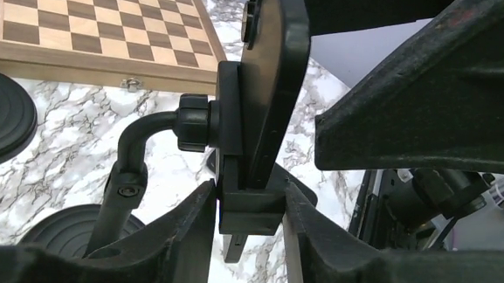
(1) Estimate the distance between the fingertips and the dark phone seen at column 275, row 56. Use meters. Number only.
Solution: 0.073
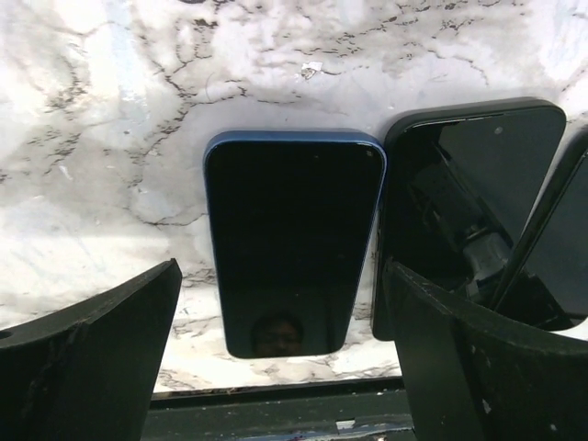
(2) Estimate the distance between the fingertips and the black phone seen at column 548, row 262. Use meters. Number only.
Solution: 0.152
